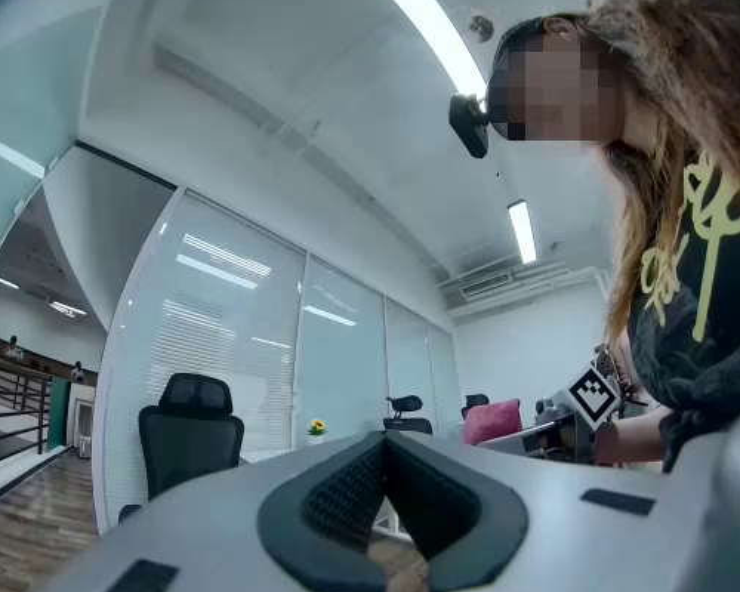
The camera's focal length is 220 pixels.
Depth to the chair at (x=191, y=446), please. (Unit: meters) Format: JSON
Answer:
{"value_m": 0.775}
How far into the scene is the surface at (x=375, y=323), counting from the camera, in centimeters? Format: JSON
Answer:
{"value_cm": 238.9}
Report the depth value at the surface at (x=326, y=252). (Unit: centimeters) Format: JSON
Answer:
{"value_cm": 215.0}
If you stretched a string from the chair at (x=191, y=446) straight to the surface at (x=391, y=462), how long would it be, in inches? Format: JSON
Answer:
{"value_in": 50.4}
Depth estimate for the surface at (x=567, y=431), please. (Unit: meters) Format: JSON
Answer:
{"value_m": 0.188}
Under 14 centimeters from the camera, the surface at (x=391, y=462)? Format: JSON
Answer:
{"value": true}
